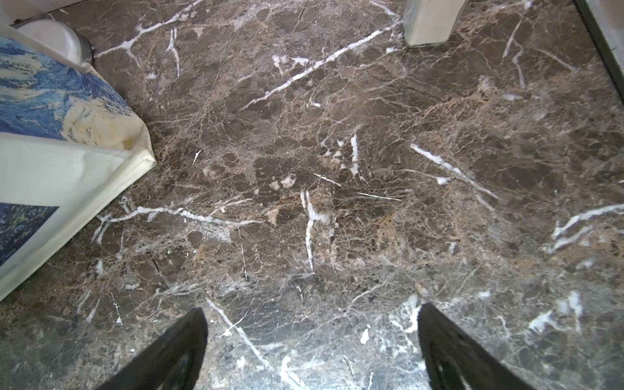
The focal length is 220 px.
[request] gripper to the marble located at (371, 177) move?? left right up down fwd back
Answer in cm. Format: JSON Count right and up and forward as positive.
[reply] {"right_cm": 5.7, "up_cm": 0.7, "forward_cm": 13.2}
